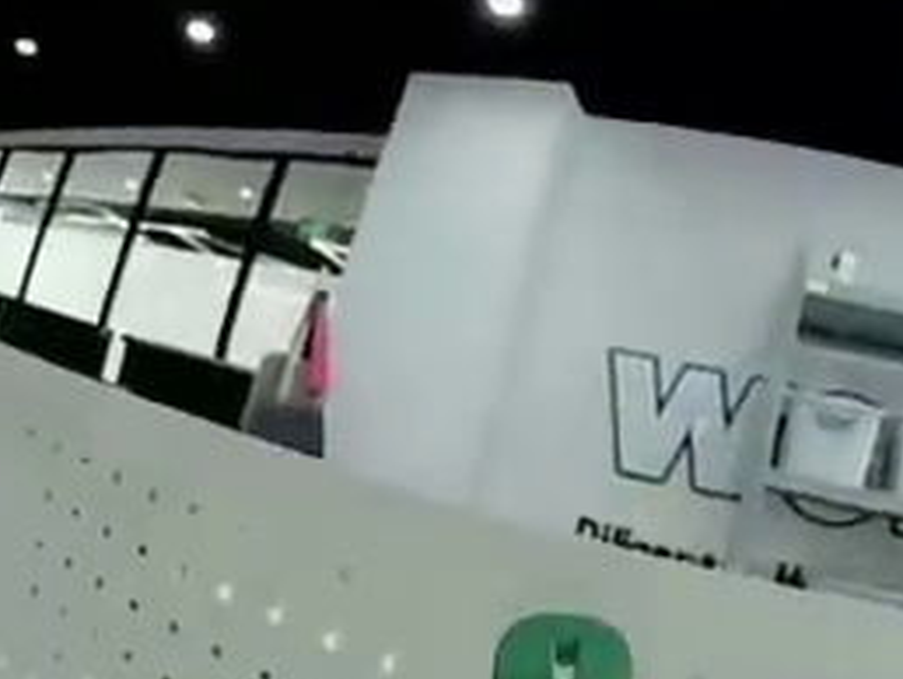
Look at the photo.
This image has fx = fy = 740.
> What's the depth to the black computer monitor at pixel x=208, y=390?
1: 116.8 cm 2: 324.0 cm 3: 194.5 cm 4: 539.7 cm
2
